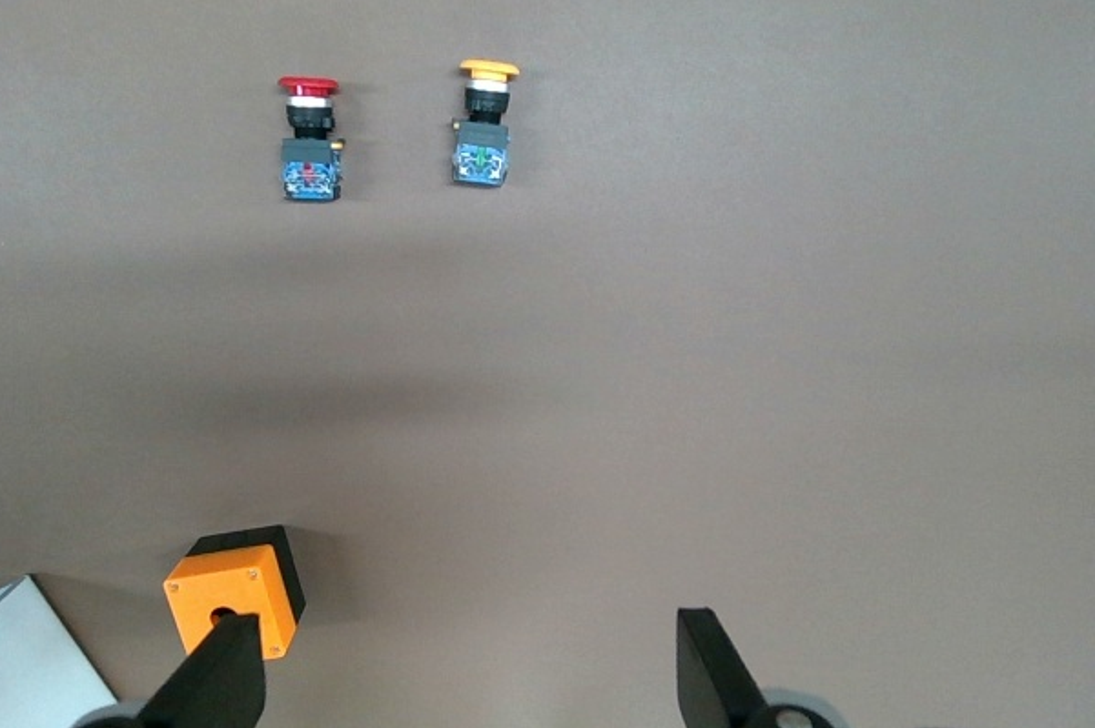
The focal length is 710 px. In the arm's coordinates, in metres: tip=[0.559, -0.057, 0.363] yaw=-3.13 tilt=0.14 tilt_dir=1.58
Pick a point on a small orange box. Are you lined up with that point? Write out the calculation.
Small orange box: at (210, 586)
Going straight down, the gripper lands at: (496, 321)
Gap right in the image ≈ -0.207 m
Gap up in the image ≈ -0.180 m
Image right, in the arm's axes = (cos(yaw), sin(yaw)) = (cos(-3.13), sin(-3.13)) = (-1.000, -0.012)
Image up, in the arm's axes = (-sin(yaw), cos(yaw)) = (0.012, -1.000)
Move = gap right * image right + gap up * image up = -0.207 * (-1.000, -0.012) + (-0.180) * (0.012, -1.000) = (0.205, 0.182) m
Goal = tip + move = (0.559, -0.057) + (0.205, 0.182) = (0.764, 0.125) m
Distance to move = sqrt(0.205^2 + 0.182^2) = 0.274 m
Lined up (within 0.02 m)? 0.274 >= 0.02, so no
